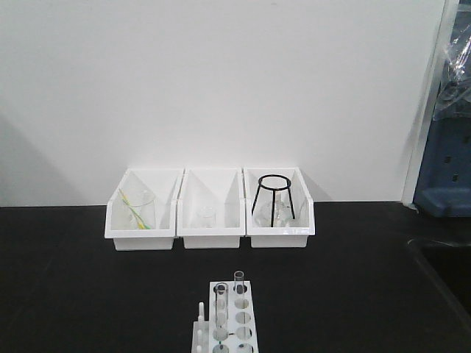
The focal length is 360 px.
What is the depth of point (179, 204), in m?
0.831
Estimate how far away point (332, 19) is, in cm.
85.7
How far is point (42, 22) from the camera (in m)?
0.837
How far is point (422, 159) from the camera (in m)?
0.983
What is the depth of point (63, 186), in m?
1.016
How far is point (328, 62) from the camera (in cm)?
89.4
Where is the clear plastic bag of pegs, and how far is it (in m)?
(453, 101), 0.840 m
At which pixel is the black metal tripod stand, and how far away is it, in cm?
(287, 187), 99.6 cm
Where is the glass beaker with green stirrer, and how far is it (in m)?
(142, 206), 1.003 m
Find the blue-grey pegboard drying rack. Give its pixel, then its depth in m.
(443, 187), 1.008 m
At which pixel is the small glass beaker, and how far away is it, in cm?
(205, 215), 96.6 cm
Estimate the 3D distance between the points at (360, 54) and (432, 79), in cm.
19.2
